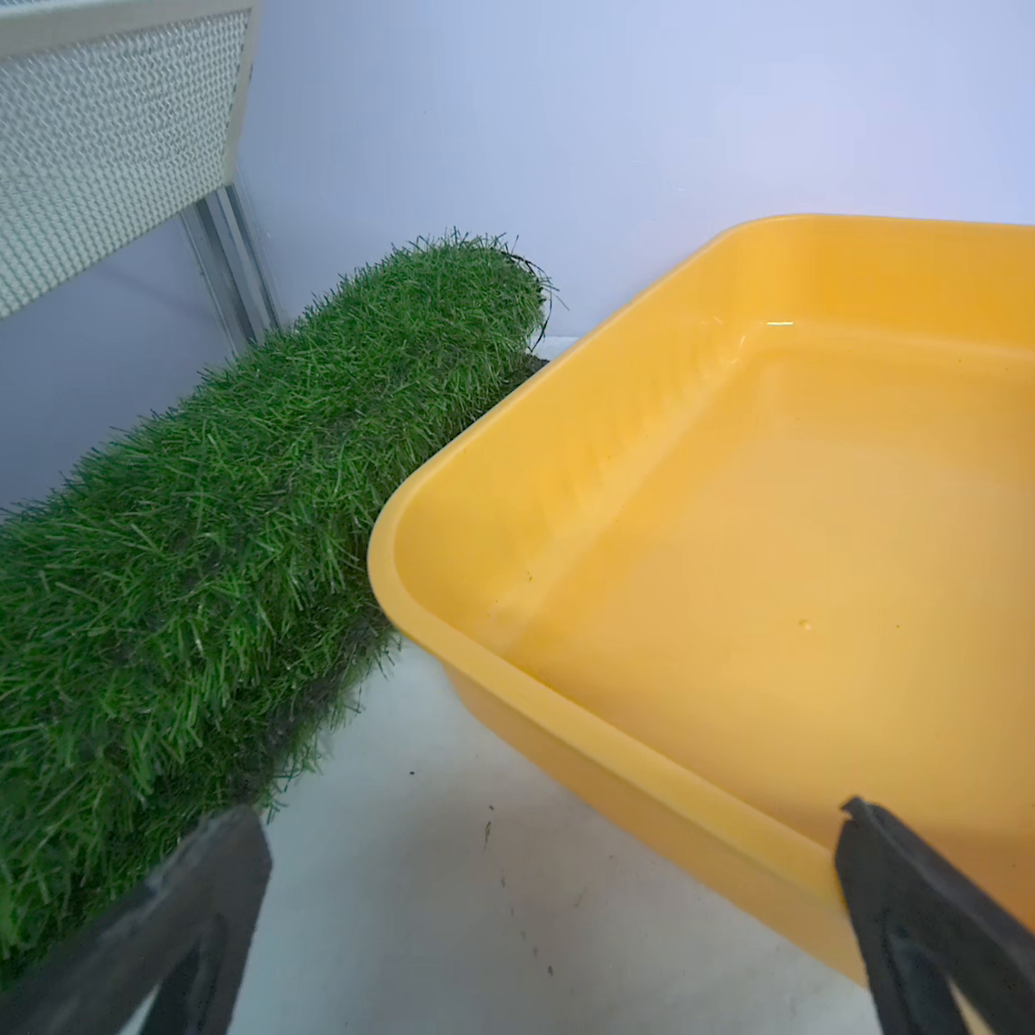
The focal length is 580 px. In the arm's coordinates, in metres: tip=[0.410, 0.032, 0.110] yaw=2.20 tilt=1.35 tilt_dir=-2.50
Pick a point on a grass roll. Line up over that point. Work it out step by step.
Grass roll: at (106, 581)
Spot straight below the gripper: (574, 998)
Offset right in the image ≈ -0.127 m
Offset up in the image ≈ 0.070 m
Image right, in the arm's axes = (cos(yaw), sin(yaw)) = (cos(2.20), sin(2.20)) = (-0.589, 0.808)
Image up, in the arm's axes = (-sin(yaw), cos(yaw)) = (-0.808, -0.589)
Move = offset right · image right + offset up · image up = -0.127 · (-0.589, 0.808) + 0.070 · (-0.808, -0.589) = (0.018, -0.144) m
Target = tip + move = (0.410, 0.032) + (0.018, -0.144) = (0.428, -0.112) m
Length of the move = √(0.018² + (-0.144)²) = 0.145 m
Lined up before the move (within 0.02 m)? 0.145 ≥ 0.02, so no
